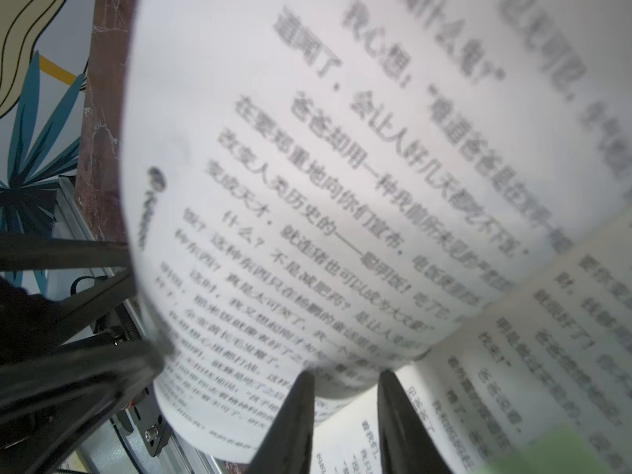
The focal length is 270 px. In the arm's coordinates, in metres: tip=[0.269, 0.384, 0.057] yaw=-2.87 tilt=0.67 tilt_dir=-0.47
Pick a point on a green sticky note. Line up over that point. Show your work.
Green sticky note: pixel (558, 453)
Going straight down, the gripper lands at: (346, 384)
Gap right in the picture ≈ 0.064 m
Gap up in the picture ≈ -0.017 m
Picture right, in the arm's axes = (cos(yaw), sin(yaw)) = (cos(-2.87), sin(-2.87)) = (-0.963, -0.268)
Picture up, in the arm's axes = (-sin(yaw), cos(yaw)) = (0.268, -0.963)
Move = gap right · picture right + gap up · picture up = 0.064 · (-0.963, -0.268) + (-0.017) · (0.268, -0.963) = (-0.066, -0.001) m
Goal = tip + move = (0.269, 0.384) + (-0.066, -0.001) = (0.203, 0.383) m
Length of the move = √((-0.066)² + (-0.001)²) = 0.066 m
Already lined up (within 0.02 m)? 0.066 ≥ 0.02, so no
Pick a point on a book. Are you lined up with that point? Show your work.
Book: pixel (418, 188)
Going straight down, the gripper lands at: (346, 384)
Gap right in the picture ≈ 0.030 m
Gap up in the picture ≈ 0.061 m
Picture right, in the arm's axes = (cos(yaw), sin(yaw)) = (cos(-2.87), sin(-2.87)) = (-0.963, -0.268)
Picture up, in the arm's axes = (-sin(yaw), cos(yaw)) = (0.268, -0.963)
Move = gap right · picture right + gap up · picture up = 0.030 · (-0.963, -0.268) + 0.061 · (0.268, -0.963) = (-0.013, -0.067) m
Goal = tip + move = (0.269, 0.384) + (-0.013, -0.067) = (0.256, 0.317) m
Length of the move = √((-0.013)² + (-0.067)²) = 0.068 m
Lined up (within 0.02 m)? 0.068 ≥ 0.02, so no
